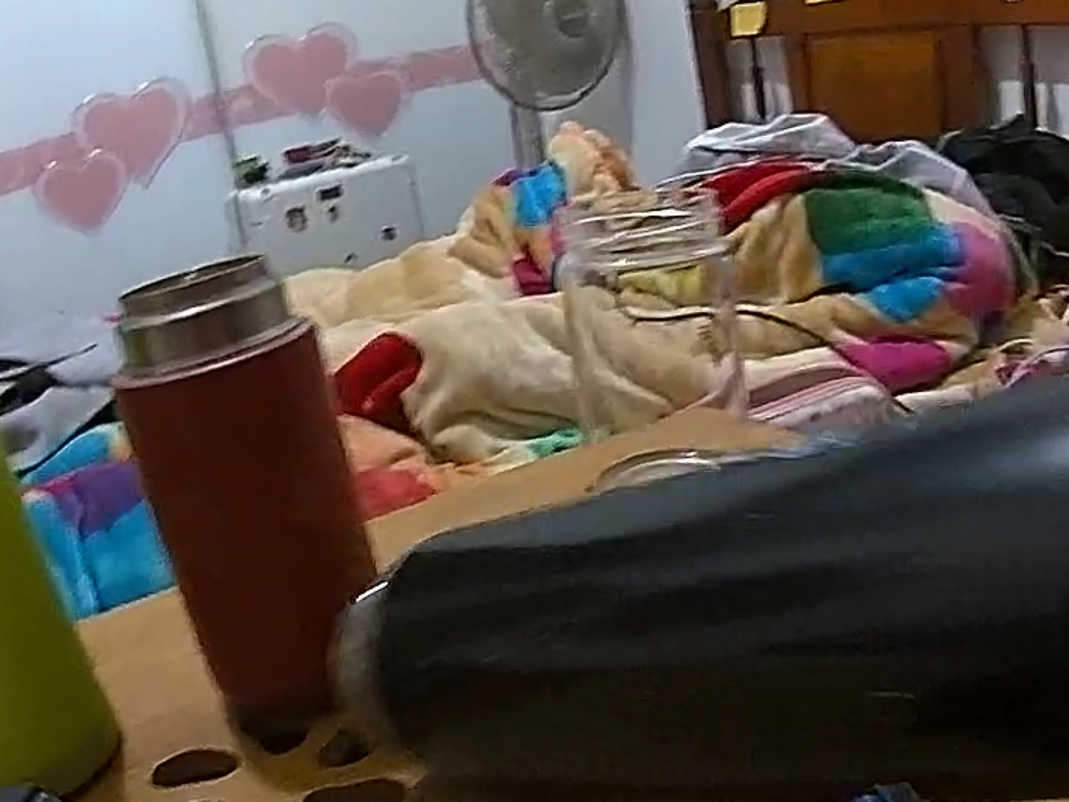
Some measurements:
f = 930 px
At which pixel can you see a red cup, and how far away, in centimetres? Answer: column 246, row 477, 23.9 centimeters
